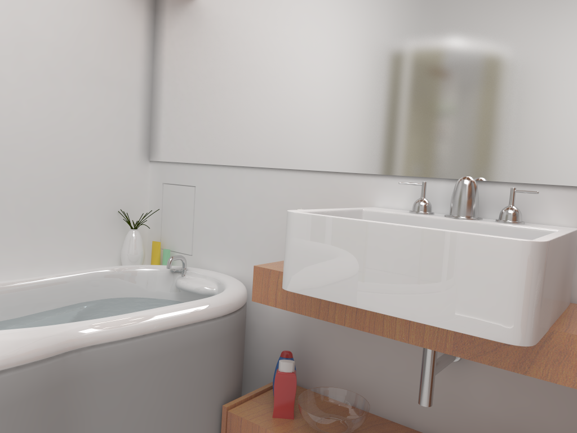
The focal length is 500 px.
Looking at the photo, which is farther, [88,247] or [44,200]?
[88,247]

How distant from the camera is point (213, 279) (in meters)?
2.14

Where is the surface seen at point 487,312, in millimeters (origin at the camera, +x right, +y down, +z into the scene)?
(419, 202, 1051)

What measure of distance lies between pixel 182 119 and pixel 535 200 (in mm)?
1589

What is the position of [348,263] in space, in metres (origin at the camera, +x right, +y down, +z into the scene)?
(0.15, 0.12, 1.25)

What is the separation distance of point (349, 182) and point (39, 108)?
1.32 metres

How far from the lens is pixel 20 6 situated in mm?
1982

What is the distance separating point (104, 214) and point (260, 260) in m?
0.82

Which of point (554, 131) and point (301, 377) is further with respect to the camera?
point (301, 377)

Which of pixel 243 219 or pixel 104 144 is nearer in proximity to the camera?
pixel 243 219

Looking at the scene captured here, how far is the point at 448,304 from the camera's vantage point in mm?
1100

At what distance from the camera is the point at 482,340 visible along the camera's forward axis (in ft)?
4.08

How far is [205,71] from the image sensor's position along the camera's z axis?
7.50ft

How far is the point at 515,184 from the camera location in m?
1.52

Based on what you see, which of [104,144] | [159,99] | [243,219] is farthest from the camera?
[159,99]

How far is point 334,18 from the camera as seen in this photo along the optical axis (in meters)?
1.87

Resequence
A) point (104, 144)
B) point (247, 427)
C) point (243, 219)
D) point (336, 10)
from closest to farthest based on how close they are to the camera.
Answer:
1. point (247, 427)
2. point (336, 10)
3. point (243, 219)
4. point (104, 144)

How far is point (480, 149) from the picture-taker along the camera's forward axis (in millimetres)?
1569

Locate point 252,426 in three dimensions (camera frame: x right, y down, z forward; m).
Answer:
(-0.12, 0.72, 1.71)

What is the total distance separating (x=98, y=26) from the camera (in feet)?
7.40

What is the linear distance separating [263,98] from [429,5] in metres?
0.74

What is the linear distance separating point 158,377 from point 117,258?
103 centimetres

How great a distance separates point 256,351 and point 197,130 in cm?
104
